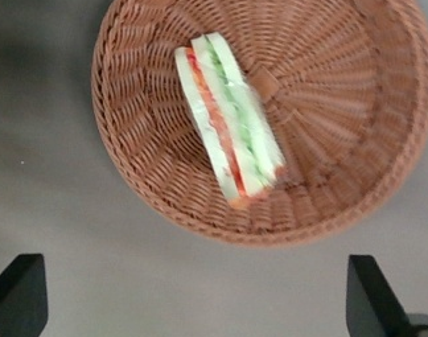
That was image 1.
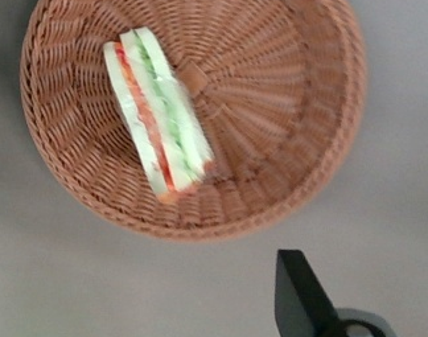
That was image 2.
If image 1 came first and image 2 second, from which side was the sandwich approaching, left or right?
Right

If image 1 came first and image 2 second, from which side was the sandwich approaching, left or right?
Right

